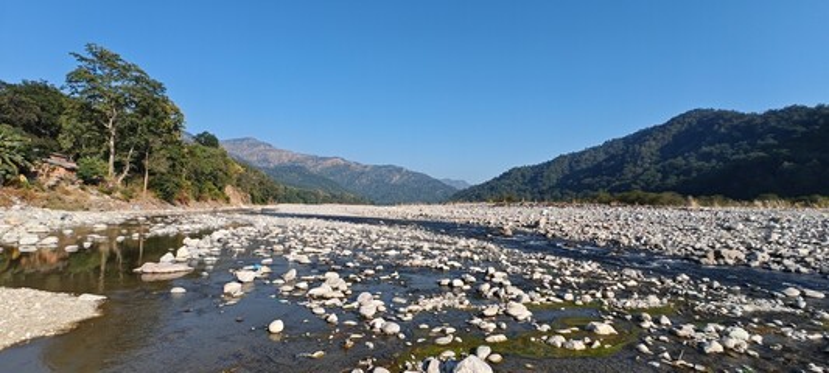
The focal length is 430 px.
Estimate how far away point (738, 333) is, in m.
6.156
